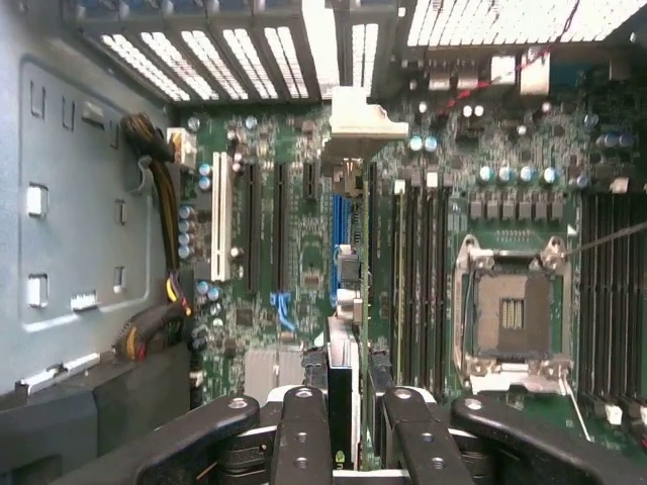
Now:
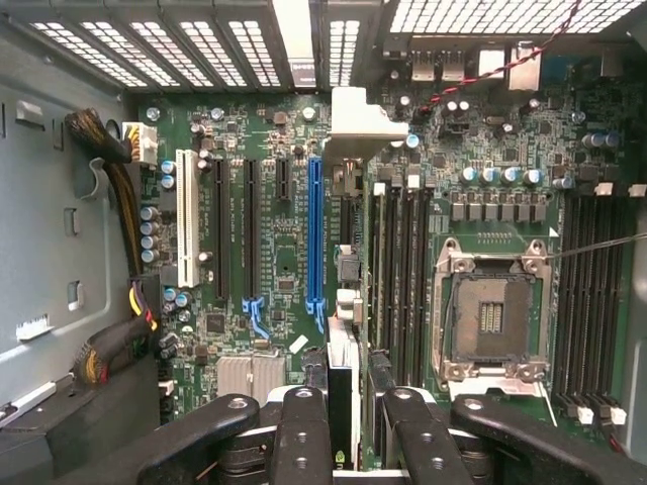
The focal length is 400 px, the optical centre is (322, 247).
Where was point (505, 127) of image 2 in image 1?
[519, 130]
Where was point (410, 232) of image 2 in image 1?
[430, 230]
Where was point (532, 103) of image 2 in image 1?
[544, 107]
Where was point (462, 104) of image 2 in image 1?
[477, 109]
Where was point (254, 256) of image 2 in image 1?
[282, 252]
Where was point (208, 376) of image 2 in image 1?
[236, 368]
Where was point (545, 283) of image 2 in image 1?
[565, 280]
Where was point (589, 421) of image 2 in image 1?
[618, 421]
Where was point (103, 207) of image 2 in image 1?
[147, 203]
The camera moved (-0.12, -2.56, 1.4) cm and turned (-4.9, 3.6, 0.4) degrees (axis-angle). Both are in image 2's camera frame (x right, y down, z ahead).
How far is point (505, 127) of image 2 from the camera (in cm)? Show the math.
Same point in image 1: (519, 130)
Lens distortion: small
Without the rotation = (519, 130) rotated by (4.9, -3.6, -0.4) degrees = (493, 94)
Disparity in y = 94 − 127 = -33 px
Pixels from centre = 94 − 247 = -153 px
Depth = (focal length × move down − pixels from centre × move ahead) / disparity = (400 × (-2.56) − (-153) × 1.4) / (-33) = (-1024 − (-214.2)) / (-33) = -809.8 / (-33) = 24.5 cm
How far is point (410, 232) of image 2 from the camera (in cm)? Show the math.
Same point in image 1: (430, 230)
Lens distortion: small
Without the rotation = (430, 230) rotated by (4.9, -3.6, -0.4) degrees = (404, 195)
Disparity in y = 195 − 232 = -37 px
Pixels from centre = 195 − 247 = -52 px
Depth = (focal length × move down − pixels from centre × move ahead) / disparity = (400 × (-2.56) − (-52) × 1.4) / (-37) = (-1024 − (-72.8)) / (-37) = -951.2 / (-37) = 25.7 cm
